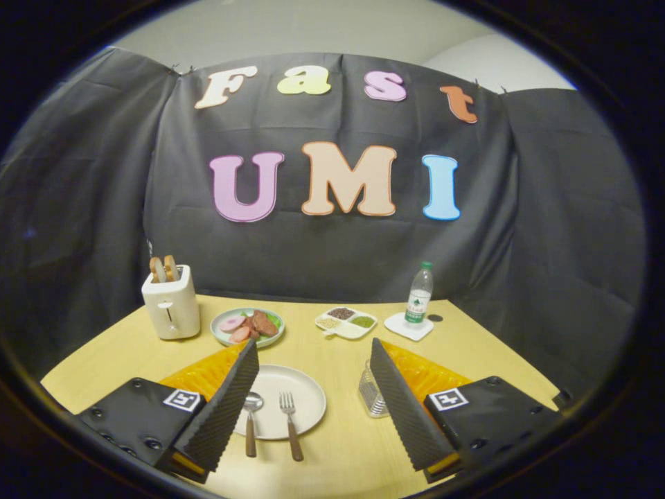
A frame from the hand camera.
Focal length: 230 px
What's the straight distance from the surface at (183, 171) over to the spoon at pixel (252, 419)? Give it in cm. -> 104.3
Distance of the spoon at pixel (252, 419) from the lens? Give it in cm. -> 25.8
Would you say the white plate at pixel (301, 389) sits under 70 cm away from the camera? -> yes
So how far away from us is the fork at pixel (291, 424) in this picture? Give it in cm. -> 25.8
